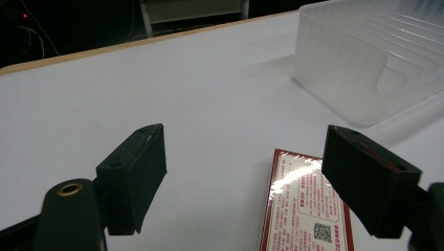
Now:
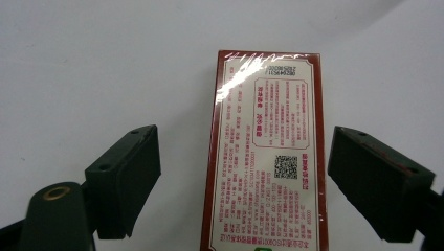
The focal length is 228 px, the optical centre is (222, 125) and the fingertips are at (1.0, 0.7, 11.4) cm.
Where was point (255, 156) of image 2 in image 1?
[299, 220]
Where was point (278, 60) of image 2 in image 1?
[315, 160]
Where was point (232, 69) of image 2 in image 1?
[284, 161]
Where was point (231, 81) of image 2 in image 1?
[283, 168]
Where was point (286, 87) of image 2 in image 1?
[321, 178]
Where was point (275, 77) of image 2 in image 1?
[313, 171]
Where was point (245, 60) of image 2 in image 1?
[293, 157]
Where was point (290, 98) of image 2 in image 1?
[324, 186]
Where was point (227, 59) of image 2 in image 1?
[281, 154]
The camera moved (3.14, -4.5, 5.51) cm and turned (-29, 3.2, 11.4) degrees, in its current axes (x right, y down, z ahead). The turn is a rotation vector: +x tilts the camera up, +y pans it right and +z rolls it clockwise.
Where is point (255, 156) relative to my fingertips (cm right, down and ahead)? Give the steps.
In image 1: (299, 220)
Lens distortion: small
Corrected for the turn = (299, 220) rotated by (29, -3.2, -11.4) degrees = (286, 85)
Parallax in y = 85 - 156 = -71 px
Pixels from centre = 85 - 125 = -40 px
Depth = (focal length × move down - pixels from centre × move ahead) / parallax = (228 × (-4.5) - (-40) × 5.51) / (-71) = (-1026 - (-220.4)) / (-71) = -805.6 / (-71) = 11.3 cm
Right of the camera = (x - centre x) × depth / focal length = (255 - 222) × 11.3 / 228 = 1.6 cm
Down from the camera = (y - centre y) × depth / focal length = (156 - 125) × 11.3 / 228 = 1.5 cm
Offset = (right, down, depth) - fingertips = (1.6, 1.5, 11.3) - (1.0, 0.7, 11.4) = (0.6, 0.8, -0.1) cm
Would the fingertips close on that exact spot? yes
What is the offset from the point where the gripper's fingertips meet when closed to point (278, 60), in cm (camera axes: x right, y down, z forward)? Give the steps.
In image 1: (315, 160)
Lens distortion: small
Corrected for the turn = (315, 160) rotated by (29, -3.2, -11.4) degrees = (300, 22)
Parallax in y = 22 - 60 = -38 px
Pixels from centre = 22 - 125 = -103 px
Depth = (focal length × move down - pixels from centre × move ahead) / parallax = (228 × (-4.5) - (-103) × 5.51) / (-38) = (-1026 - (-567.53)) / (-38) = -458.47 / (-38) = 12.1 cm
Right of the camera = (x - centre x) × depth / focal length = (278 - 222) × 12.1 / 228 = 3.0 cm
Down from the camera = (y - centre y) × depth / focal length = (60 - 125) × 12.1 / 228 = -3.4 cm
Offset = (right, down, depth) - fingertips = (3.0, -3.4, 12.1) - (1.0, 0.7, 11.4) = (2.0, -4.1, 0.7) cm
Would the fingertips close on that exact spot? no
